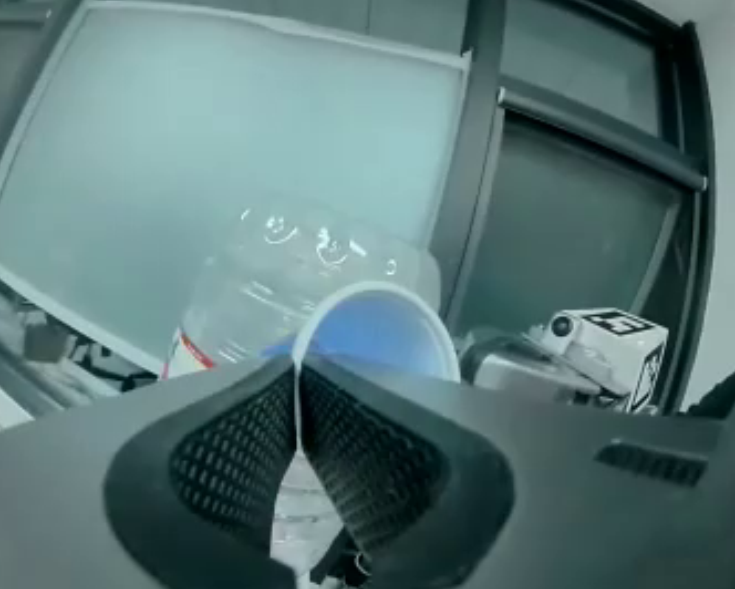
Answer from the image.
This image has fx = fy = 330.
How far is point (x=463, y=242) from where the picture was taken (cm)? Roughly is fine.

84 cm or so.

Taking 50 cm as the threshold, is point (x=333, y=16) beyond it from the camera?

Yep

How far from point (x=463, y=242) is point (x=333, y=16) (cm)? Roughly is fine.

Estimated: 91 cm.

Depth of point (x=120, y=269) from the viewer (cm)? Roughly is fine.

That's 89 cm.

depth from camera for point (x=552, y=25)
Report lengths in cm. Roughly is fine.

Around 98 cm.

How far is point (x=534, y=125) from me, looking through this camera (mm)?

The camera is 907 mm from point (x=534, y=125).

